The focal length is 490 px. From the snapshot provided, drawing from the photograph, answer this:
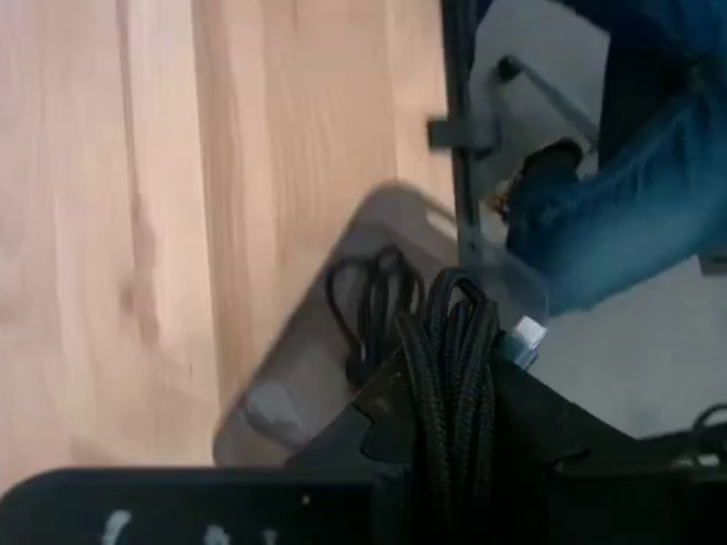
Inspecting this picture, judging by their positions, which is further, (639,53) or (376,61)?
(639,53)

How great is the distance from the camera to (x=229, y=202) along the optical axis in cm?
35.8

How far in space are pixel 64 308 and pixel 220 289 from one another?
0.321 feet

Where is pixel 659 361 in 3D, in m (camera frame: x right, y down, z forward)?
(0.878, 0.263, 1.387)

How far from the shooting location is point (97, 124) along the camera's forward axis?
34.1 cm

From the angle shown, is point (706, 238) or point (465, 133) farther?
point (706, 238)

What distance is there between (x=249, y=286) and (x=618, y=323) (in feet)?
4.262

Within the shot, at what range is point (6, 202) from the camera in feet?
1.079

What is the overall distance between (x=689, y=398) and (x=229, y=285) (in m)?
1.558

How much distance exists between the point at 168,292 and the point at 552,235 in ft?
1.483

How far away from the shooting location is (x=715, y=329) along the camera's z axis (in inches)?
56.52

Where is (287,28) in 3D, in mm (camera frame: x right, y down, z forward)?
(-56, -181, 369)

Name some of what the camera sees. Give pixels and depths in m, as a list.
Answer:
- grey bin (365, 244): 0.374 m

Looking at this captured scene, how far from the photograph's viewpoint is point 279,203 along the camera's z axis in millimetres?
365

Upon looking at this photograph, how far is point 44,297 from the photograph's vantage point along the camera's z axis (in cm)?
33.2

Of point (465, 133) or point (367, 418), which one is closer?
point (367, 418)

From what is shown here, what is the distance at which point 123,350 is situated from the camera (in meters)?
0.341

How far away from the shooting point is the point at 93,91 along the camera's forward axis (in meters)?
0.341
